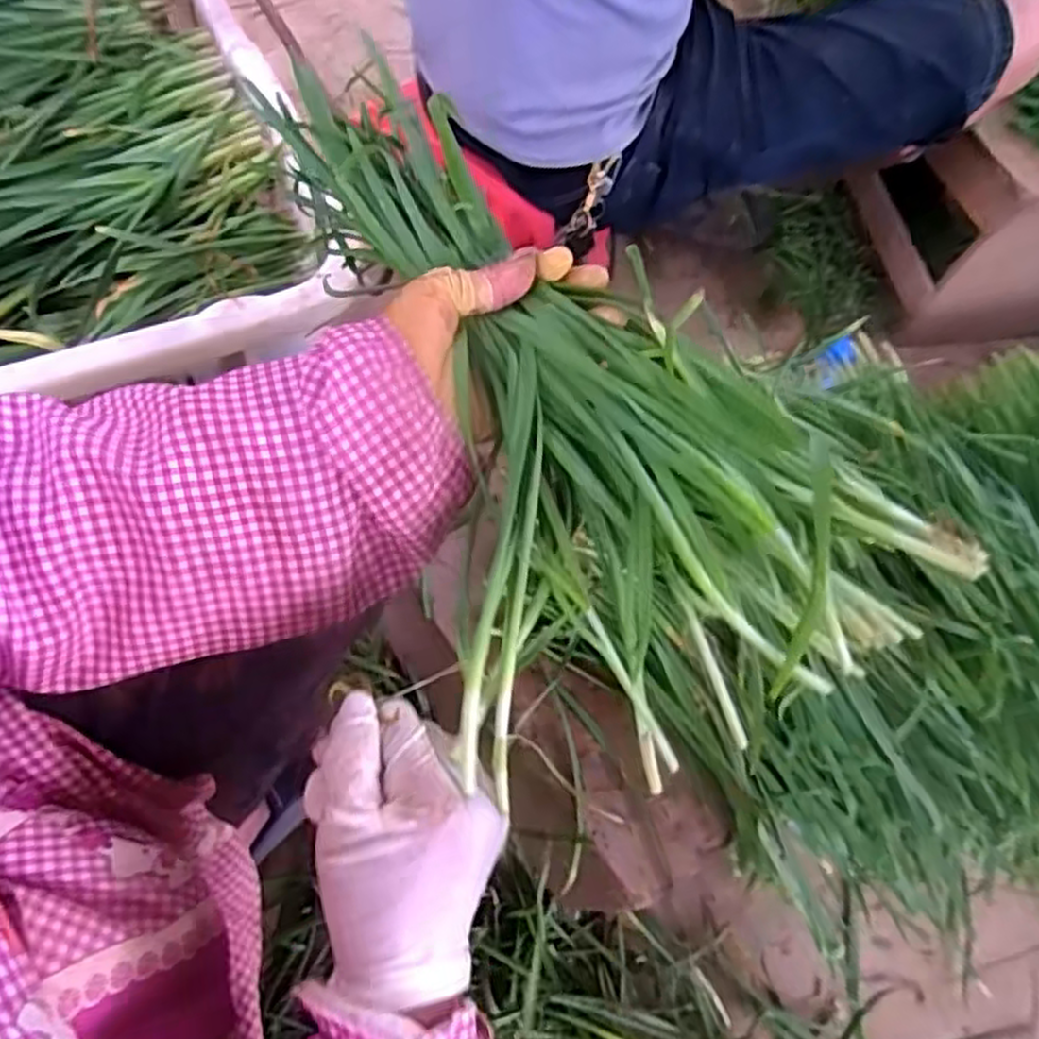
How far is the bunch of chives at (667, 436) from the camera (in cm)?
34.7
